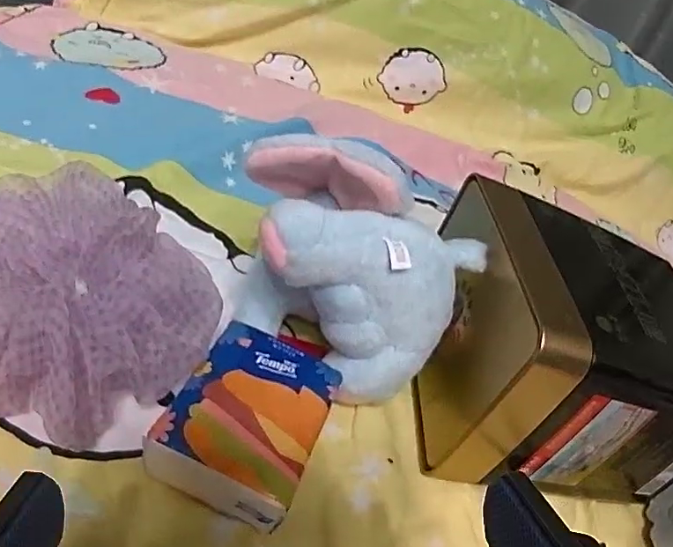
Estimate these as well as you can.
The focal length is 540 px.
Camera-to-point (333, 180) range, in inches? about 8.1 in
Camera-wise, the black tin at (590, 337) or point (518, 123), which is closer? the black tin at (590, 337)
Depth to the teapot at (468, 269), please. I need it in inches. not in view
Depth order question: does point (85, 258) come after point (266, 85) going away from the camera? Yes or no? no
